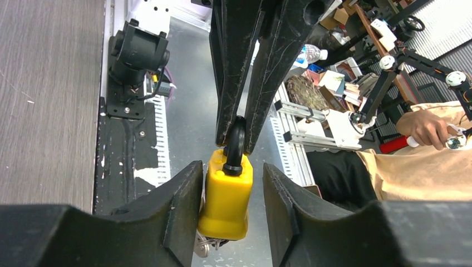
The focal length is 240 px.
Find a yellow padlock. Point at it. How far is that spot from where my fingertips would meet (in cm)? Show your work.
Where the fingertips would meet: pixel (230, 163), depth ~ 14.9 cm
Yellow padlock: pixel (223, 219), depth ~ 12.3 cm
Ahead = object depth - fingertip depth = 12.3 - 14.9 = -2.6 cm
Right of the fingertips ~ -0.3 cm
Down from the fingertips ~ 2.6 cm
Distance = sqrt(ahead**2 + right**2 + down**2) = sqrt((-2.6)**2 + (-0.3)**2 + 2.6**2) = 3.7 cm
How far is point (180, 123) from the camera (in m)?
0.541
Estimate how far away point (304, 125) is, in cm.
82.9
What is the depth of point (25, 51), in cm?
41.3
